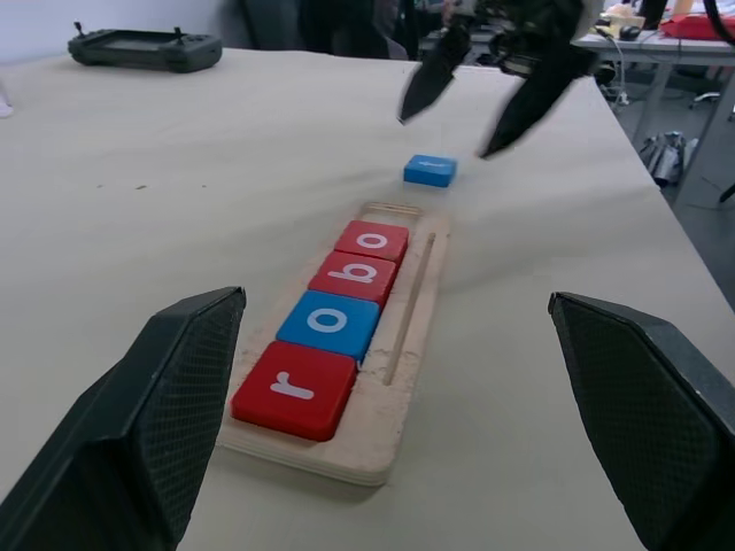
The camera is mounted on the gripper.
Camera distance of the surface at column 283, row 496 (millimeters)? 140 millimeters
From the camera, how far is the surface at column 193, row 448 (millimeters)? 75 millimeters
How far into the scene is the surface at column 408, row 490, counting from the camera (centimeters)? 14.1 centimeters
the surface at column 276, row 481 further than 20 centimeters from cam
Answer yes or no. no
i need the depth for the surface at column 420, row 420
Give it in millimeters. 163 millimeters
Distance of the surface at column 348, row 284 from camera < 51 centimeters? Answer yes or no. yes
